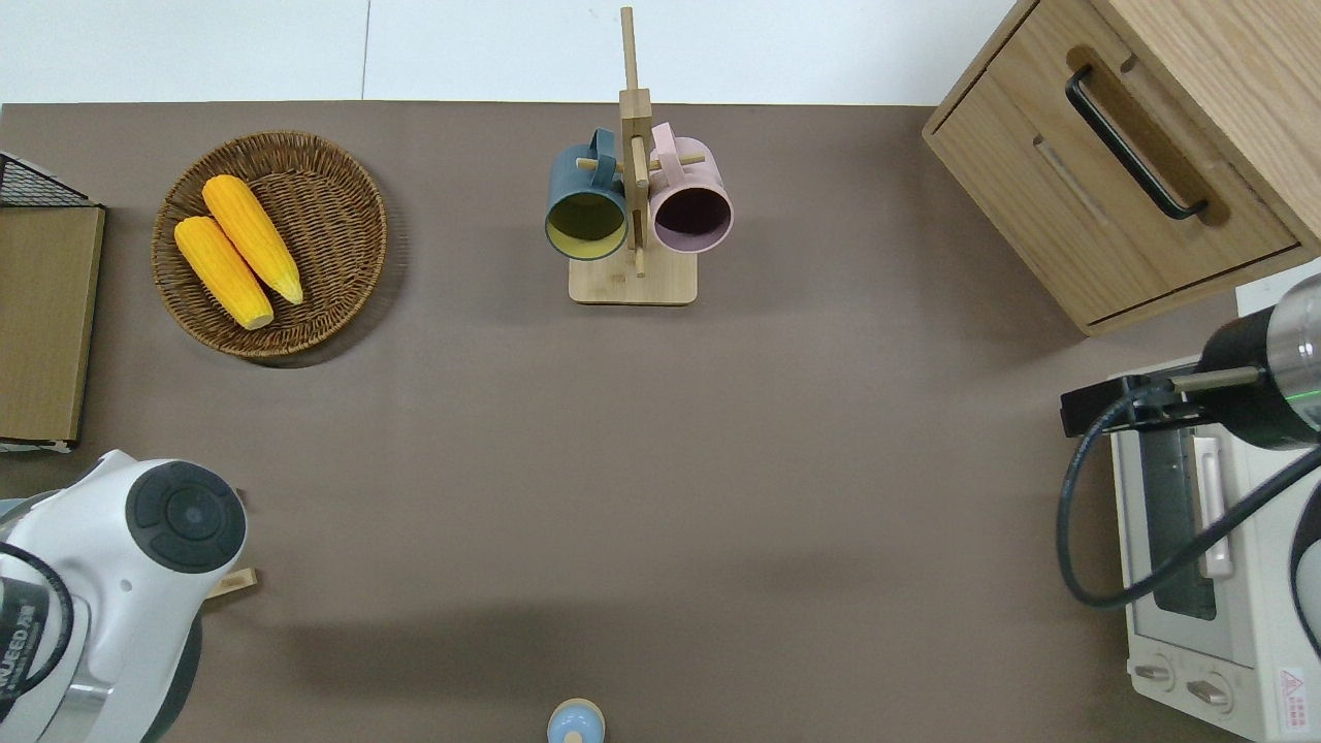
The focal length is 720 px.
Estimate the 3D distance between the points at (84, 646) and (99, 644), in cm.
0.9
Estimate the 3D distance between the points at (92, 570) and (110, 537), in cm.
2.6
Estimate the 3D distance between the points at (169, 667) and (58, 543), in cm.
9.2
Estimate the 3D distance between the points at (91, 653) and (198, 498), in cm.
9.0
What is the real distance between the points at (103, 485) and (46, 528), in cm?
4.4
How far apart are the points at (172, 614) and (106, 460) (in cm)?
19.3
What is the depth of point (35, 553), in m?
0.409
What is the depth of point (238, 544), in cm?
43.0
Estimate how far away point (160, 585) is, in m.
0.389
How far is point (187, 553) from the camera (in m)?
0.398
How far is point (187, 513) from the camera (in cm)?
40.9
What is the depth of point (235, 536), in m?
0.429
